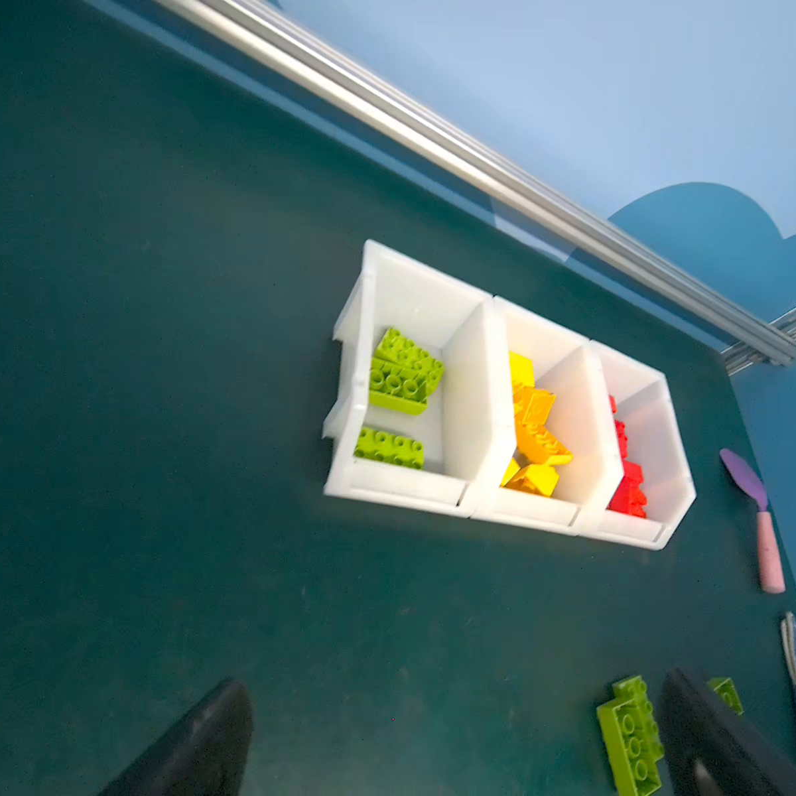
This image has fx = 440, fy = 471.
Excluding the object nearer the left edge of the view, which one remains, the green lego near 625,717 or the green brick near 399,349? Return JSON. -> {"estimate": "the green lego"}
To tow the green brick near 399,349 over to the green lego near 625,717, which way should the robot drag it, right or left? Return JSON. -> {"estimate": "right"}
